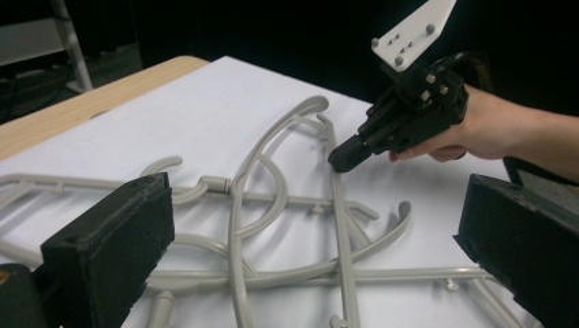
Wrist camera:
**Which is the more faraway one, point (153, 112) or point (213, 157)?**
point (153, 112)

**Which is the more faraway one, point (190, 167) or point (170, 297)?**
point (190, 167)

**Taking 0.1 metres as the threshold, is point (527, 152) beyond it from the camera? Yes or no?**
yes

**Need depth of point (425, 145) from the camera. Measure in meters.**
0.28 metres

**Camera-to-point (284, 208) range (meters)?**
0.30 metres

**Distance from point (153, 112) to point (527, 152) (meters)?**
0.43 metres

